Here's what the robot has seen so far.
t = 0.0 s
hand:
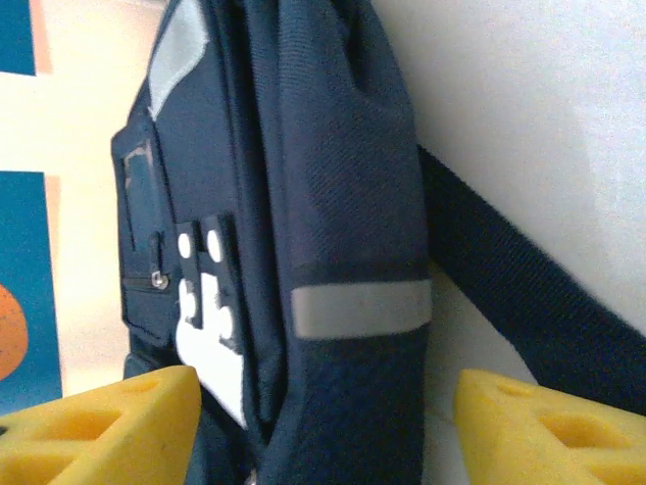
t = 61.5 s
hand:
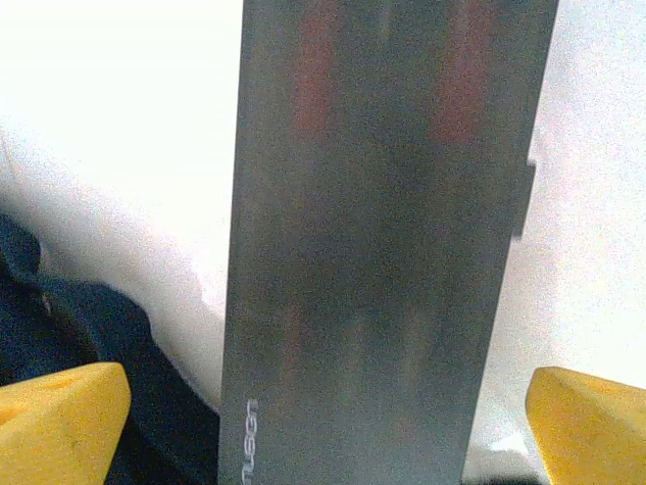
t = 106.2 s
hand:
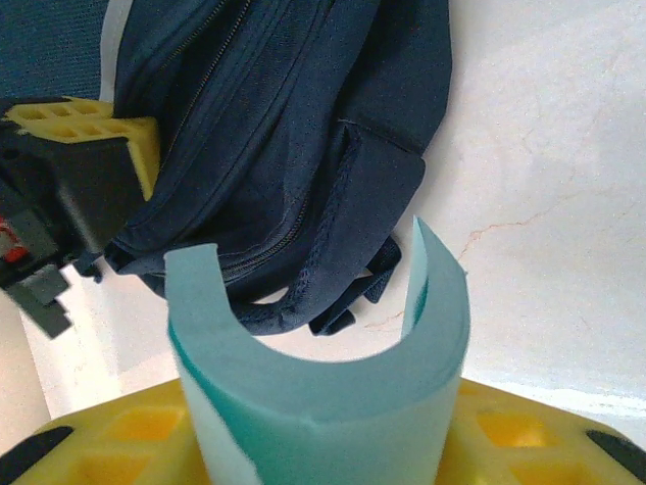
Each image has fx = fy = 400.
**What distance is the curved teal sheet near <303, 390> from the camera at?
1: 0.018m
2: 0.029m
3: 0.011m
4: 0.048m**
4: 0.048m

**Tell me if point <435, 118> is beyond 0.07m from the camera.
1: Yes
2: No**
1: Yes

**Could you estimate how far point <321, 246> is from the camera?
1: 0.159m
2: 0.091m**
1: 0.159m

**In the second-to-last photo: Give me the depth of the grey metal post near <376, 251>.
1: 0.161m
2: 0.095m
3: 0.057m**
2: 0.095m

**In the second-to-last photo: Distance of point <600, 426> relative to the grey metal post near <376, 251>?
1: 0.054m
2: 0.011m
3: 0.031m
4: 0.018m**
1: 0.054m

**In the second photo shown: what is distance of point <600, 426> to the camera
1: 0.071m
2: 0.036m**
1: 0.071m

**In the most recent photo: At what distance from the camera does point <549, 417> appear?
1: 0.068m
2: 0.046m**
1: 0.068m

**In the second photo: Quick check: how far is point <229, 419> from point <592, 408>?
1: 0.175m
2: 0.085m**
2: 0.085m

